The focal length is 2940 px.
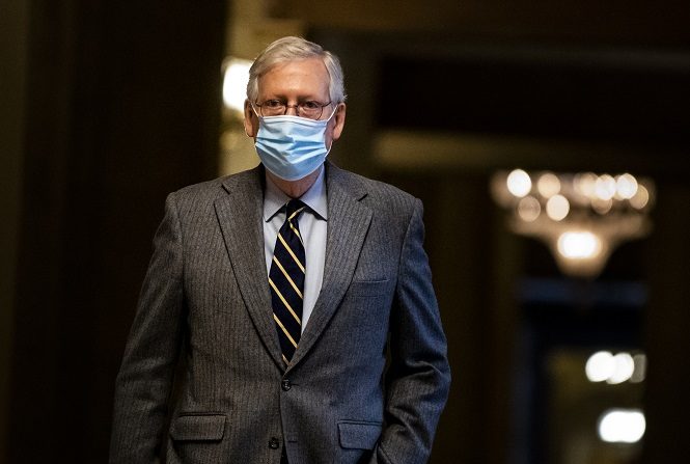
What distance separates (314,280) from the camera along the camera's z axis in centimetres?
579

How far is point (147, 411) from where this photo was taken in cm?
585

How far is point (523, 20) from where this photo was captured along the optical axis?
44.6 ft

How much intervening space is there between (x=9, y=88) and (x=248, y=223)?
400 centimetres

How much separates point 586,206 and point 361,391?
21184mm

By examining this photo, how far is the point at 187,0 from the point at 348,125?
9.67 feet

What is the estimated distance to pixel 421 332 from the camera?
19.7 feet

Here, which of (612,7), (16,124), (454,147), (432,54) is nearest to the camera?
(16,124)

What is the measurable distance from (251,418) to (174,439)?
0.68ft

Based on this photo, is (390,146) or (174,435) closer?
(174,435)

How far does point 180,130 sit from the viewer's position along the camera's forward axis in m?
11.3

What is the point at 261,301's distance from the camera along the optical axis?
5.68 metres

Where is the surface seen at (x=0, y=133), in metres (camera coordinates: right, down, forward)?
(-1.13, -0.32, 9.65)

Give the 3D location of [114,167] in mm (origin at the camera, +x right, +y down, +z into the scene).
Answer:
(-856, -239, 10914)

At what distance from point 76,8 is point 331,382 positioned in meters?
5.05

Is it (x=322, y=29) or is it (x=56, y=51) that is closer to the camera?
(x=56, y=51)

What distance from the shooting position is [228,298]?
5.71 meters

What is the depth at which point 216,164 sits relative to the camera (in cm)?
1137

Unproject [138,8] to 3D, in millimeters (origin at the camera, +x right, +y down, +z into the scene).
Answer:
(-789, -852, 11213)

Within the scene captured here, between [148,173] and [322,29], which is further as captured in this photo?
[322,29]

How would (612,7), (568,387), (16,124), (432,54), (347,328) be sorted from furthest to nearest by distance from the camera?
1. (568,387)
2. (432,54)
3. (612,7)
4. (16,124)
5. (347,328)

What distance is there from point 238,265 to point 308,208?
0.23m

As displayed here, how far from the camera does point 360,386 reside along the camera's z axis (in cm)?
580
